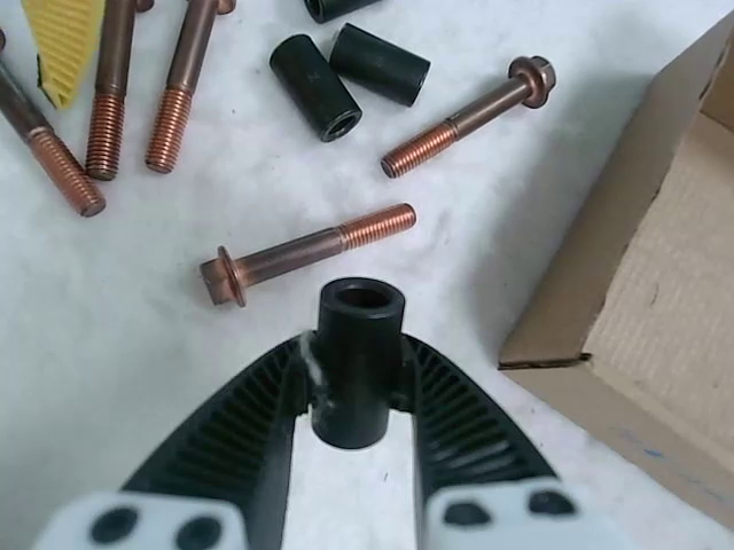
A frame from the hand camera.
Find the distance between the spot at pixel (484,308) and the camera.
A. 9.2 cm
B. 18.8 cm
B. 18.8 cm
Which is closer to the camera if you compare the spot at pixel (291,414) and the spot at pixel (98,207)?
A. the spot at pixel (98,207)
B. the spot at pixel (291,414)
B. the spot at pixel (291,414)
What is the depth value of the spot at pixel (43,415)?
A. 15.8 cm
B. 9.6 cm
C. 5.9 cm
A. 15.8 cm
